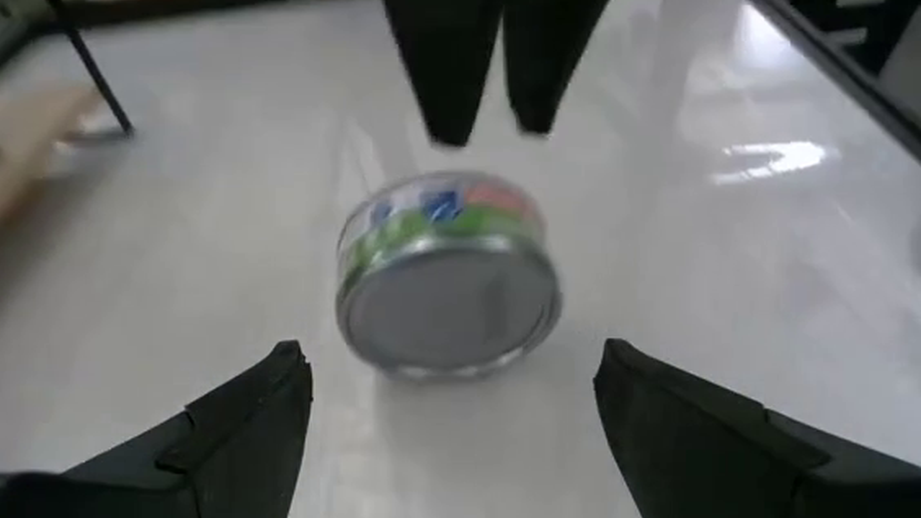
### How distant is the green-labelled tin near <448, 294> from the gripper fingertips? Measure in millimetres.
It measures 78 millimetres.

